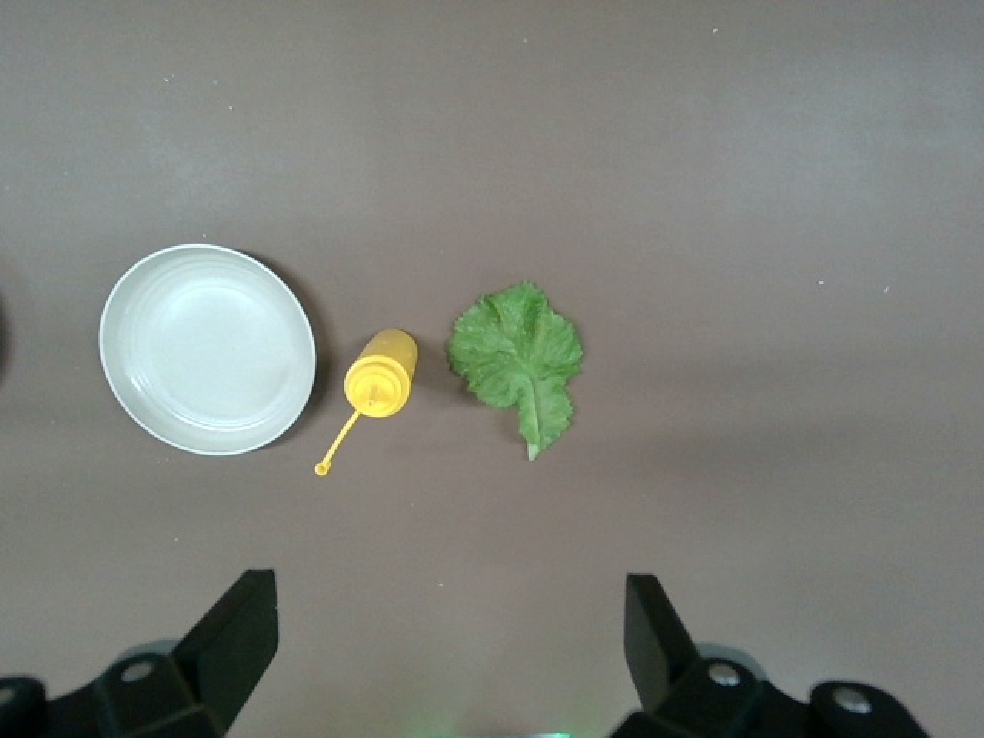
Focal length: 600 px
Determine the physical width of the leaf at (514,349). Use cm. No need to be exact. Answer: 14
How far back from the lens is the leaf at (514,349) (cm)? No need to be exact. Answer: 55
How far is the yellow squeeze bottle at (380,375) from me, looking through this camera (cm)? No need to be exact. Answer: 43
